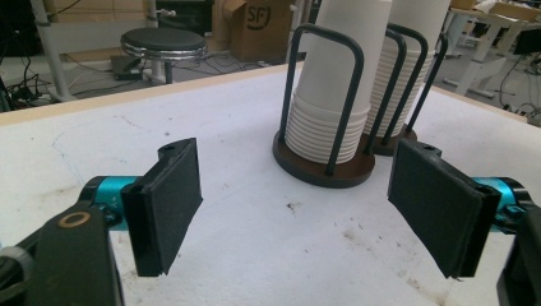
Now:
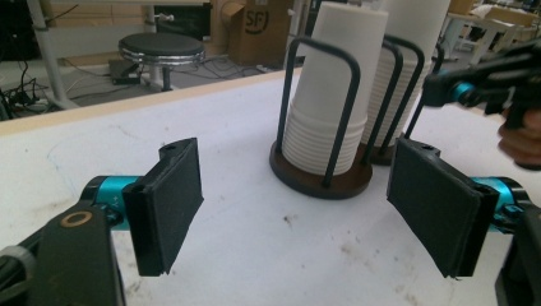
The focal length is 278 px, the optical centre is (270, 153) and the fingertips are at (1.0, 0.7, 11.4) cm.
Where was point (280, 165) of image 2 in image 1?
[283, 153]
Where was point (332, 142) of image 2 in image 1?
[335, 130]
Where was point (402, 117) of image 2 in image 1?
[405, 108]
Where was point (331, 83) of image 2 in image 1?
[334, 71]
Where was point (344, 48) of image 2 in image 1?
[348, 34]
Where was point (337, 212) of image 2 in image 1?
[340, 199]
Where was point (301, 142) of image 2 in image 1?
[304, 130]
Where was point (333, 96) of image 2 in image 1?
[336, 84]
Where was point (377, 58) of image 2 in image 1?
[380, 47]
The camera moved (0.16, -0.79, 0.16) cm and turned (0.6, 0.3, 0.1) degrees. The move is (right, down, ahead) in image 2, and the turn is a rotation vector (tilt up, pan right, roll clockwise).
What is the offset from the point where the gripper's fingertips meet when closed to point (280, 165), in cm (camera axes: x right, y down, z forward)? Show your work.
In image 1: (283, 153)
Lens distortion: small
Corrected for the turn = (283, 153) rotated by (-0.6, -0.3, -0.1) degrees = (282, 156)
Shift in y = 156 − 165 = -9 px, too small to triangulate
Depth ≈ 26.9 cm
Right of the camera = (x − centre x) × depth ÷ focal length = (280 − 270) × 26.9 ÷ 278 = 1.0 cm
Down from the camera = (y − centre y) × depth ÷ focal length = (165 − 153) × 26.9 ÷ 278 = 1.2 cm
Offset = (right, down, depth) − fingertips = (1.0, 1.2, 26.9) − (1.0, 0.7, 11.4) = (0.0, 0.5, 15.5) cm
Would closing now pinch that exact spot? no
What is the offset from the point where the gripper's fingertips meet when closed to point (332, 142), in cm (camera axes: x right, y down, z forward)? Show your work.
In image 1: (335, 130)
Lens distortion: small
Corrected for the turn = (335, 130) rotated by (-0.6, -0.3, -0.1) degrees = (333, 133)
Shift in y = 133 − 142 = -9 px, too small to triangulate
Depth ≈ 24.5 cm
Right of the camera = (x − centre x) × depth ÷ focal length = (332 − 270) × 24.5 ÷ 278 = 5.5 cm
Down from the camera = (y − centre y) × depth ÷ focal length = (142 − 153) × 24.5 ÷ 278 = -1.0 cm
Offset = (right, down, depth) − fingertips = (5.5, -1.0, 24.5) − (1.0, 0.7, 11.4) = (4.5, -1.7, 13.1) cm
Would closing now pinch that exact spot? no
